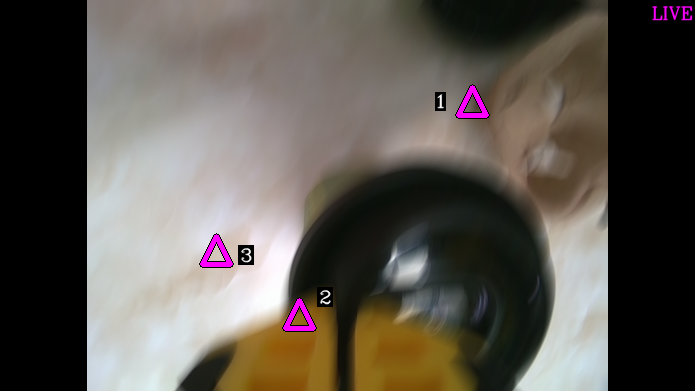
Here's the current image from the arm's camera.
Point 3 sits 19.5 cm from the camera.
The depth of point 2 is 8.0 cm.
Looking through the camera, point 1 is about 20.6 cm away.
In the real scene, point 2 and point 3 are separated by 13.3 cm, point to point.
